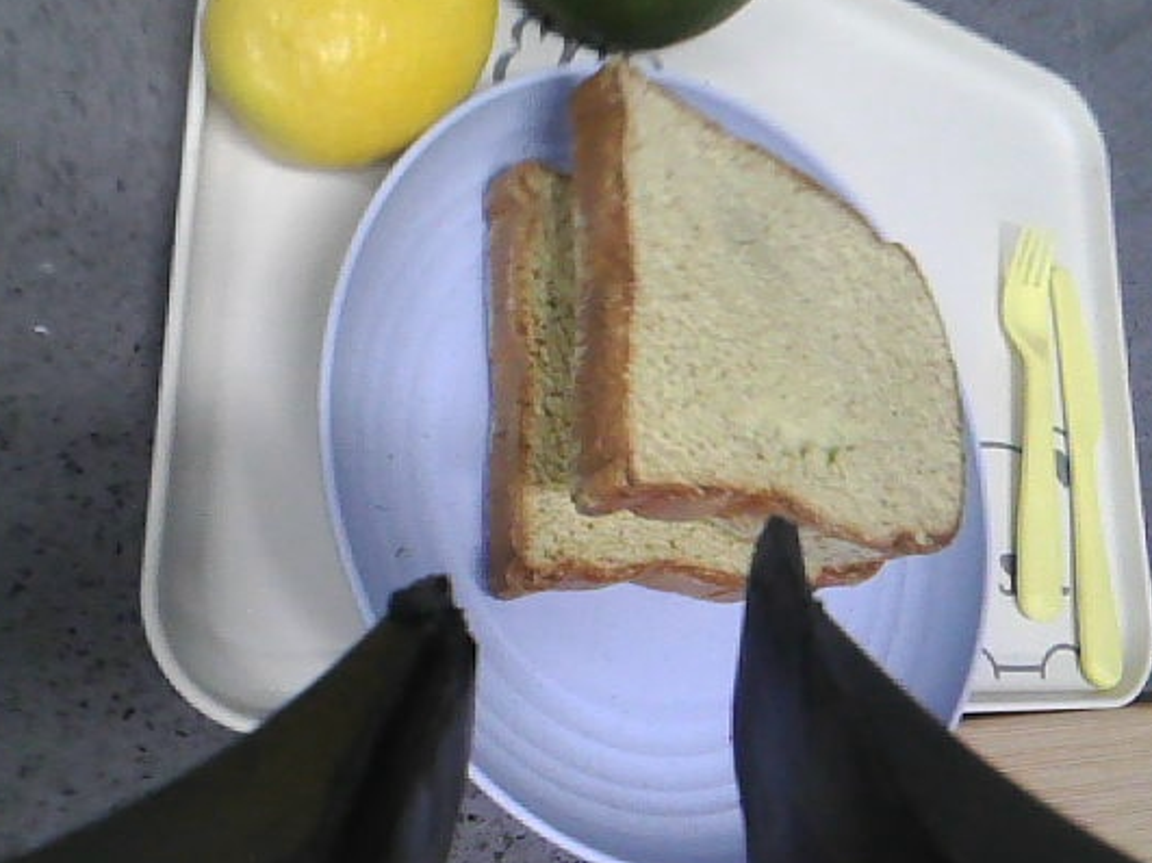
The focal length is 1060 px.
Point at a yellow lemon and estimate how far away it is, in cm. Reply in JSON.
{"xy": [350, 35], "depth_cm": 23.9}
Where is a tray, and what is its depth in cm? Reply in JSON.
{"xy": [239, 447], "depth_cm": 25.7}
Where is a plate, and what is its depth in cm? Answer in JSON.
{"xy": [651, 731], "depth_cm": 29.4}
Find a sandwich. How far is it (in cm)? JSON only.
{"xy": [762, 363], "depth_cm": 26.7}
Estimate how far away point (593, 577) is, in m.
0.272
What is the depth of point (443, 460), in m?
0.273
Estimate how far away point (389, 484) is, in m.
0.254
